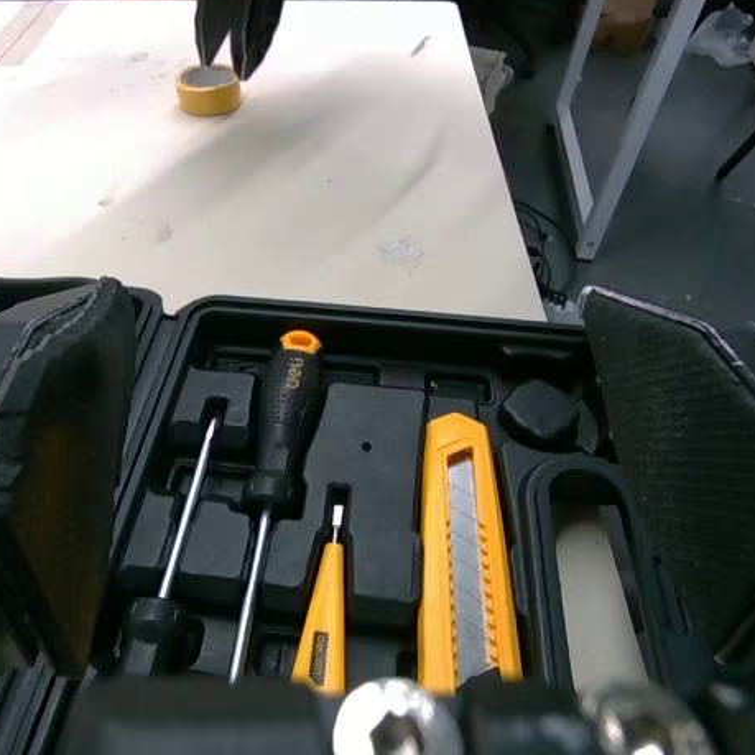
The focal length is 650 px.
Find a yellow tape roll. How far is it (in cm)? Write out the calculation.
Pixel: (208, 89)
Edges: (176, 91), (239, 91)
Apparent span = 239 - 176 = 63 px
Physical span ≈ 4.5 cm
Depth = focal length * physical span / apparent span = 650 * 4.5 / 63 = 46.4 cm
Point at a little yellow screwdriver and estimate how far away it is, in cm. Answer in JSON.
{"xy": [321, 652], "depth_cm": 19.4}
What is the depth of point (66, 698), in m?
0.183
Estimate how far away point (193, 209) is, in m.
0.392
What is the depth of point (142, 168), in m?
0.430
